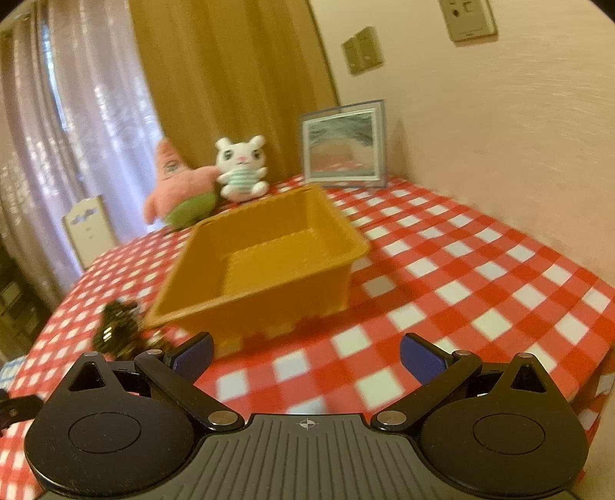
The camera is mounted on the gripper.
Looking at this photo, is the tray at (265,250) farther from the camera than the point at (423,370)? Yes
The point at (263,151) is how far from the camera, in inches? ~29.7 in
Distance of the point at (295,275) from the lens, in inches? ~9.0 in
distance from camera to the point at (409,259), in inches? ~12.3 in
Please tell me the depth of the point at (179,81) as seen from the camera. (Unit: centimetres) ~60.6 cm
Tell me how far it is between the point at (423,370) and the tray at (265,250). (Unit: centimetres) ~35.8 cm
